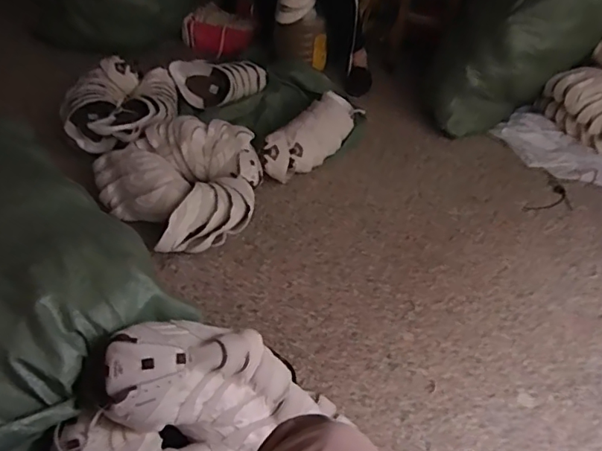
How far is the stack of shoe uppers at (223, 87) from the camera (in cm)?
169.0
